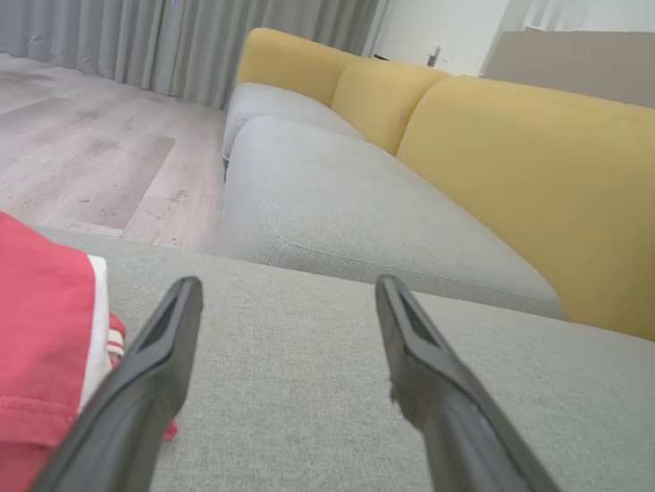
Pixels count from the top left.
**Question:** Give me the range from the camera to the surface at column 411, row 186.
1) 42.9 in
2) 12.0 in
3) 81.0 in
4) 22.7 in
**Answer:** 1) 42.9 in

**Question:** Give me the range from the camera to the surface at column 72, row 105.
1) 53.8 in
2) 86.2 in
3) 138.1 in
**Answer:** 2) 86.2 in

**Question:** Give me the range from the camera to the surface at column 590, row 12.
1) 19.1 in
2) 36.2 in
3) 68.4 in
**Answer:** 3) 68.4 in

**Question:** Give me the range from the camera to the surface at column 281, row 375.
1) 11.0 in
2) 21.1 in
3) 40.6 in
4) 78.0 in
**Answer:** 1) 11.0 in

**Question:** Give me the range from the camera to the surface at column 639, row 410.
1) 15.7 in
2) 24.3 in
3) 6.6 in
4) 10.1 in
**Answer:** 1) 15.7 in

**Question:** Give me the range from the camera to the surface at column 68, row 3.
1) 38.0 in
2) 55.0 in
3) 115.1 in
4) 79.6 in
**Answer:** 3) 115.1 in

